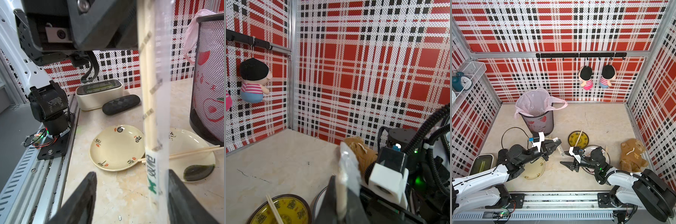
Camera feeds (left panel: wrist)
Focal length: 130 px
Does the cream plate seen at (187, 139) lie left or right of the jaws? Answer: right
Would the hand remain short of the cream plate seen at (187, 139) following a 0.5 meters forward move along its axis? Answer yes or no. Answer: no
